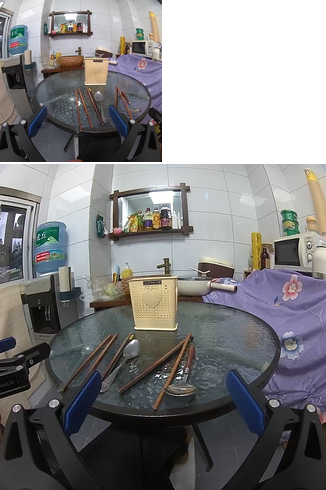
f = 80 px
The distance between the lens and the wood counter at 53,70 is 92.6 centimeters.
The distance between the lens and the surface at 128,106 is 25.0 centimeters.
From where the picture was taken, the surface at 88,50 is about 132.6 centimeters away.
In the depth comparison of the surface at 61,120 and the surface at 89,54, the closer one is the surface at 61,120.
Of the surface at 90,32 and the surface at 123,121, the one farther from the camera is the surface at 90,32.
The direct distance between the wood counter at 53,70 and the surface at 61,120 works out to 82.0 centimeters.
